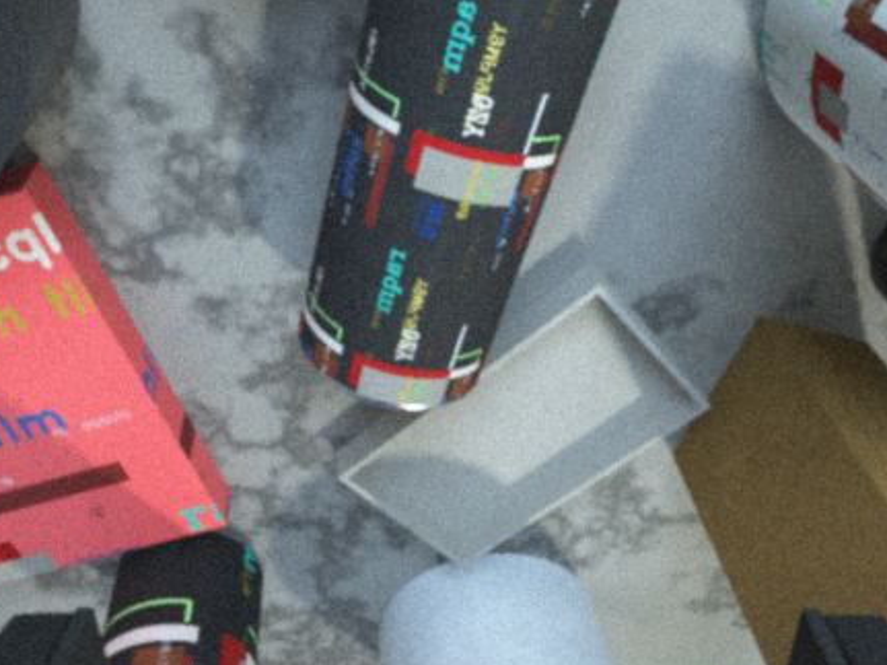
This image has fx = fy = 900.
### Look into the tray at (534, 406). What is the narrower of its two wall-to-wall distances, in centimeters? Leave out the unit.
6.1

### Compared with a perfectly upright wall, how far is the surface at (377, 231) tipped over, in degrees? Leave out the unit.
54

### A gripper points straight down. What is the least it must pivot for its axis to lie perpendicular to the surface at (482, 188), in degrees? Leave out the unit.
9

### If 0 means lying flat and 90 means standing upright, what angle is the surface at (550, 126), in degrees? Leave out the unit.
38

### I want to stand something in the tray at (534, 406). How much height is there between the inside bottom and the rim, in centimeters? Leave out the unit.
1.1

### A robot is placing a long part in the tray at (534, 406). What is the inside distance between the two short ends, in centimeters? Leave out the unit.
10.4

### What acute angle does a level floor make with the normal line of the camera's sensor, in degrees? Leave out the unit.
55

